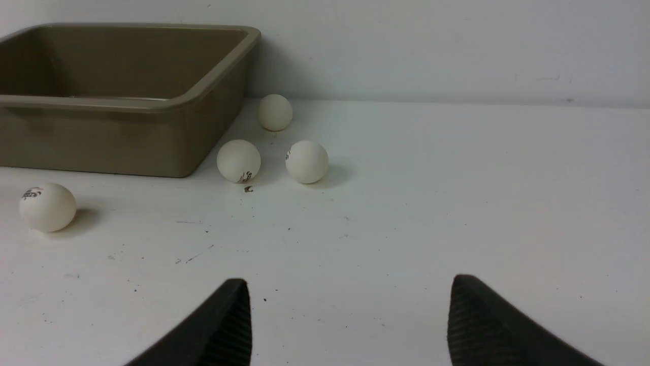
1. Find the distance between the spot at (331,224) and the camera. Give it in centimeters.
38.6
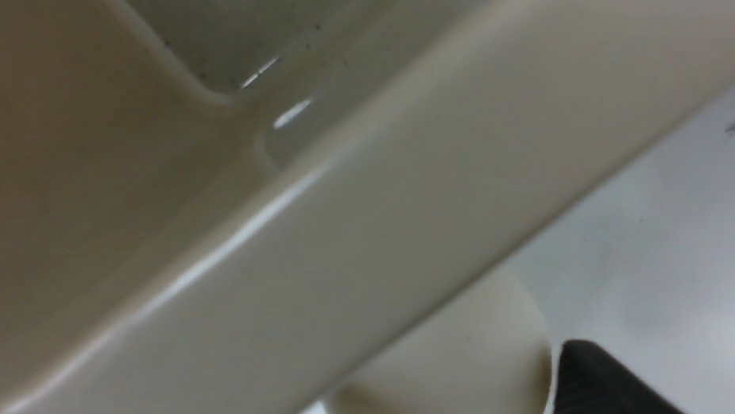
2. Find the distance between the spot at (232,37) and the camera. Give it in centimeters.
13.6
